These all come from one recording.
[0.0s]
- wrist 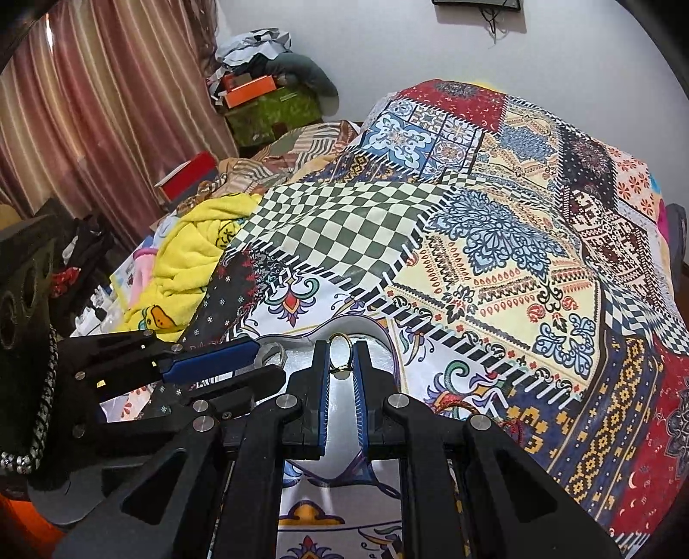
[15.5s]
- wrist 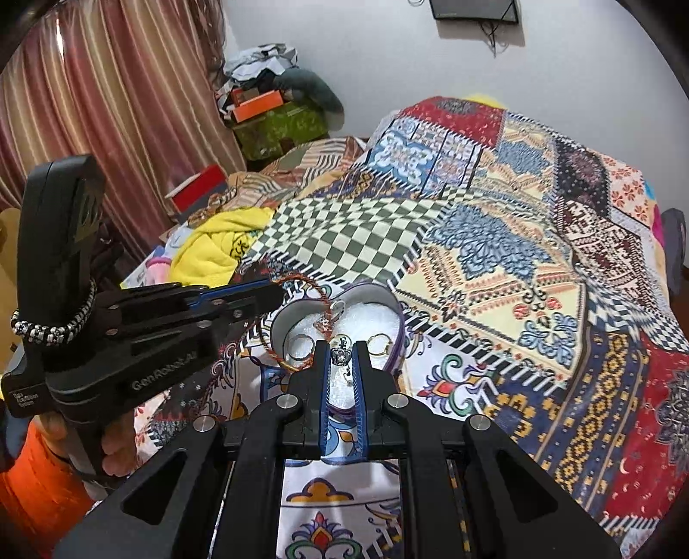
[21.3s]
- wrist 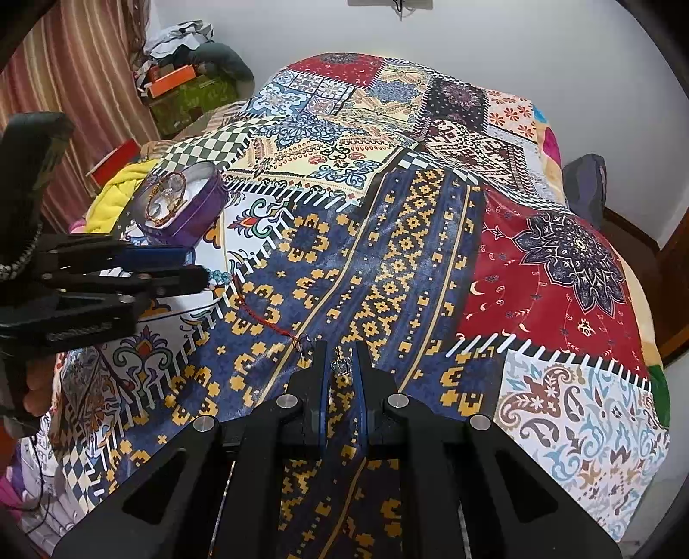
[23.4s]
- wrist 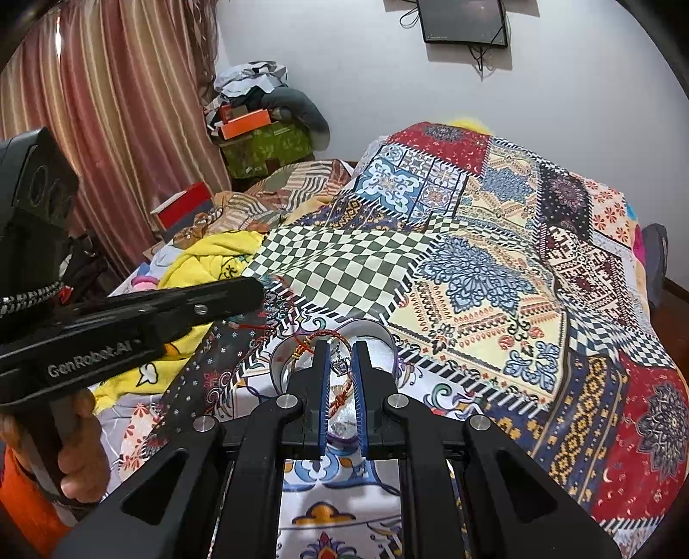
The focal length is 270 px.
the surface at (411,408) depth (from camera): 7.4 cm
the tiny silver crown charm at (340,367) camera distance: 20.4 cm
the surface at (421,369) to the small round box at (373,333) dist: 5.2 cm
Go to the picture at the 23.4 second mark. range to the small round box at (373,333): 21.3 cm
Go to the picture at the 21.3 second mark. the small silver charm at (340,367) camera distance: 15.1 cm
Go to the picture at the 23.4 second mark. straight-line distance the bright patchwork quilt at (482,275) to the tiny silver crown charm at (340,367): 16.5 cm
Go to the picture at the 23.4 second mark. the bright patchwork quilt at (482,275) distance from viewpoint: 23.8 cm
